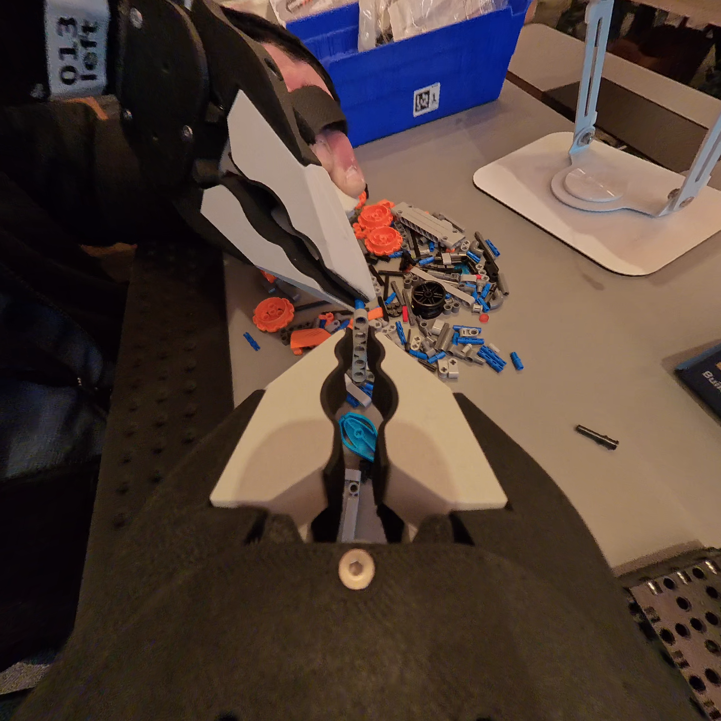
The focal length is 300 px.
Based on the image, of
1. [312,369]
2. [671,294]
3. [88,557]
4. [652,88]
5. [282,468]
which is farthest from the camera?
[652,88]

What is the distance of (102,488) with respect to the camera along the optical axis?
21.6 cm

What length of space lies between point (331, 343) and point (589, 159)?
1.429ft

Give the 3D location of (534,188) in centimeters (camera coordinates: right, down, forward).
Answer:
(20.1, -19.9, 35.0)

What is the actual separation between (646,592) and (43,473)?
1.172 ft

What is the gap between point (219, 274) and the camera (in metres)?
0.334

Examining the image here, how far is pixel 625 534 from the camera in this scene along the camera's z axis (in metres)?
0.183

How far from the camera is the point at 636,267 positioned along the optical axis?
27.7 centimetres

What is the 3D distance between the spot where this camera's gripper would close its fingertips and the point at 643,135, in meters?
0.501

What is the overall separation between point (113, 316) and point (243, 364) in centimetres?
15.9

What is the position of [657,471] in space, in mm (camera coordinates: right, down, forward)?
(194, 73, 197)

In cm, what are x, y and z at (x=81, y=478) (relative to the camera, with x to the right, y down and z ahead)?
(-20.2, 8.5, 21.9)

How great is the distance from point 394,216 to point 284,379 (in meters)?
0.310

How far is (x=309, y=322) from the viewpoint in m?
0.287

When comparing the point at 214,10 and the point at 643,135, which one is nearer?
the point at 214,10

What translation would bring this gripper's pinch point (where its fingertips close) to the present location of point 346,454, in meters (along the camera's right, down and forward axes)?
(-0.011, 0.086, 0.075)

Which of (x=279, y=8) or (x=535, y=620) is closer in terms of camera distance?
(x=535, y=620)

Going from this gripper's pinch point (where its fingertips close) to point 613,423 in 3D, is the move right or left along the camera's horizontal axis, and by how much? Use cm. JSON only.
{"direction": "right", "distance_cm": 18.0}

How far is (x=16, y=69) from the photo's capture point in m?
0.111

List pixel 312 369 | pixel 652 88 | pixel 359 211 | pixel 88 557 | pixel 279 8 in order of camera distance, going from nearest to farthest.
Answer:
pixel 312 369 → pixel 88 557 → pixel 359 211 → pixel 652 88 → pixel 279 8

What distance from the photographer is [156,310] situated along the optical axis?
0.985ft

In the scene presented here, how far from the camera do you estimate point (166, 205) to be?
326 mm

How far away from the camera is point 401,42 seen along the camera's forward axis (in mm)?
366

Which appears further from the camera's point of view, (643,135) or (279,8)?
(279,8)

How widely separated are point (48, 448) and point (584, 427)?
379mm

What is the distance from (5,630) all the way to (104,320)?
23.7 cm

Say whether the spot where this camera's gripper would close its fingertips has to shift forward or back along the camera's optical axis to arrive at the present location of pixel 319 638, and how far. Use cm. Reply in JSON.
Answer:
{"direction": "back", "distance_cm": 11.0}
